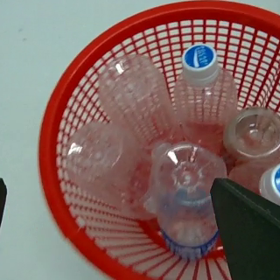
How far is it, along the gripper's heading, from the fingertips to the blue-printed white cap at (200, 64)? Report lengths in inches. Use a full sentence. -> For the fingertips to be even with the blue-printed white cap at (200, 64), the arm must advance 5.9 inches.
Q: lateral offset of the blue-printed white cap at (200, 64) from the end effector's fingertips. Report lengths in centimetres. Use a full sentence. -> The left/right displacement of the blue-printed white cap at (200, 64) relative to the tool tip is 7.7 centimetres to the right.
